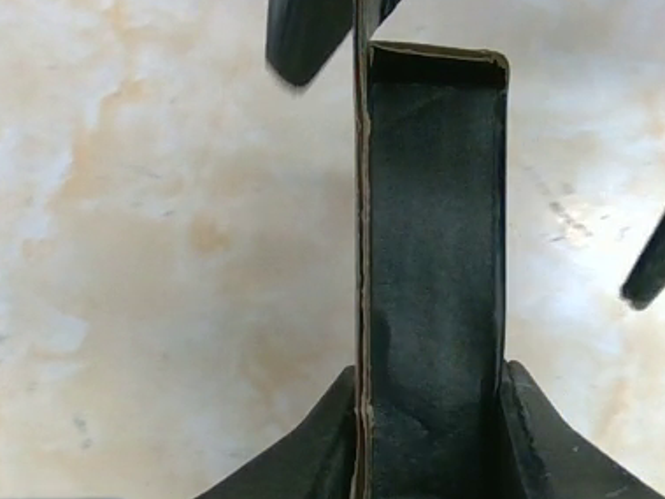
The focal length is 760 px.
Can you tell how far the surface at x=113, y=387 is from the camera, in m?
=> 0.25 m from the camera.
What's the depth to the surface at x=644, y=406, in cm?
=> 24 cm from the camera.
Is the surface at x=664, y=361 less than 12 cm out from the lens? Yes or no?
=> no
